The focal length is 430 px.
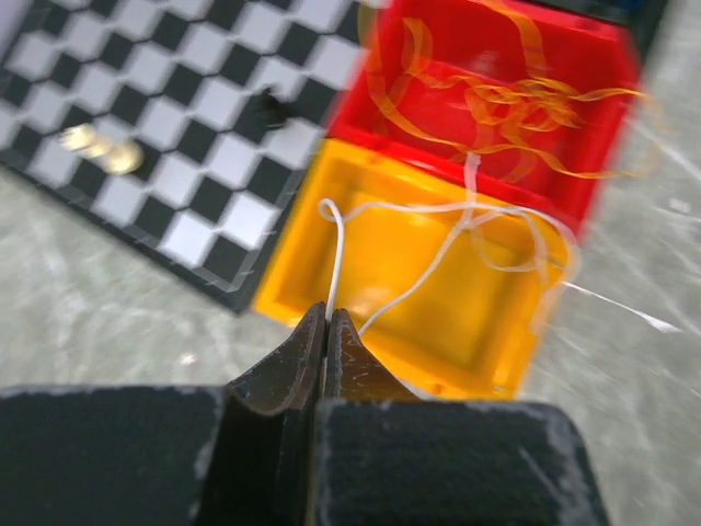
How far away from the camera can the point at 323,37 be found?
338mm

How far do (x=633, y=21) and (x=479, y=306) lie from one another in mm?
223

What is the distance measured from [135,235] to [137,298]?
57 mm

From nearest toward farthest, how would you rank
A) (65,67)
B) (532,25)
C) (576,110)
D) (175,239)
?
(532,25) → (576,110) → (175,239) → (65,67)

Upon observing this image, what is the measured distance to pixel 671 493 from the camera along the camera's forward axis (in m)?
0.298

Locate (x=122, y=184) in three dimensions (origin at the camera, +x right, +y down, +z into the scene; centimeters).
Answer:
(-18.8, -6.7, 35.3)

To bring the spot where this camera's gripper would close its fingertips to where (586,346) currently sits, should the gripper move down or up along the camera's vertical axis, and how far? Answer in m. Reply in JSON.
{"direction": "down", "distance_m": 0.042}

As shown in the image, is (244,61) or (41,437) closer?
(41,437)

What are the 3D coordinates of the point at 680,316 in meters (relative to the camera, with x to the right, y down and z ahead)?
(0.239, 0.036, 0.306)

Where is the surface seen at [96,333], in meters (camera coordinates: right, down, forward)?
(-0.219, 0.059, 0.369)

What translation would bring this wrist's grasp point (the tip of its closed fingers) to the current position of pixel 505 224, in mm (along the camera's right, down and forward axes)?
(105, -44, 122)

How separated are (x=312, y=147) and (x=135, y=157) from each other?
0.488 ft

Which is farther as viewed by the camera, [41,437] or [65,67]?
[65,67]

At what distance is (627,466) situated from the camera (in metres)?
0.303

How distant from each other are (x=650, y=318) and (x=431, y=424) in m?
0.349

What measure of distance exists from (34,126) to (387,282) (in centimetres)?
33.5

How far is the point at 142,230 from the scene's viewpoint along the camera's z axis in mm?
348

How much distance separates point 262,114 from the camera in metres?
0.315

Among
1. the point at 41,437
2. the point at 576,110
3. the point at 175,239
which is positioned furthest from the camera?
the point at 175,239

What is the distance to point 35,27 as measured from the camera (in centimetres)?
37.8

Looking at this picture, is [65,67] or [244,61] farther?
[65,67]

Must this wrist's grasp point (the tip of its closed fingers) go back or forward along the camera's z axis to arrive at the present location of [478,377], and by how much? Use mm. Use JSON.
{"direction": "forward", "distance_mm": 148}

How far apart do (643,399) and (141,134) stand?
43.9 centimetres

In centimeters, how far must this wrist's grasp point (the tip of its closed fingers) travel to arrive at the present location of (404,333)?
18.9

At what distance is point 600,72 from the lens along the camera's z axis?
0.272 meters

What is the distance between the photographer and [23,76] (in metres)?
0.376

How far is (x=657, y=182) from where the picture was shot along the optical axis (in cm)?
31.5
